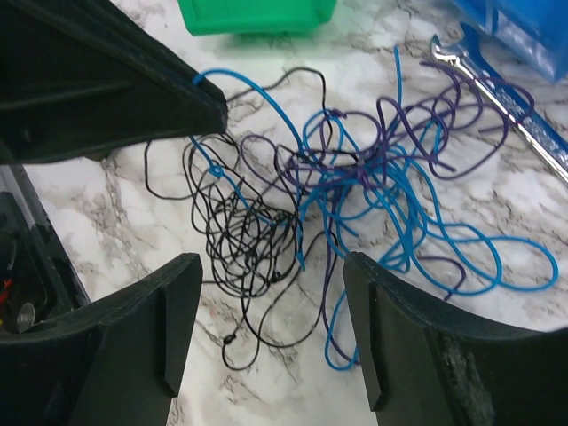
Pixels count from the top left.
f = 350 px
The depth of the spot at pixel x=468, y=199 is 18.0 cm.
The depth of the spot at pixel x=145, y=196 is 30.4 cm.
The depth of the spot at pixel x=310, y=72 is 24.9 cm.
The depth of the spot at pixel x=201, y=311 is 24.6 cm.
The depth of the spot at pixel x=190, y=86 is 13.3 cm.
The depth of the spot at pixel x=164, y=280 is 10.8 cm.
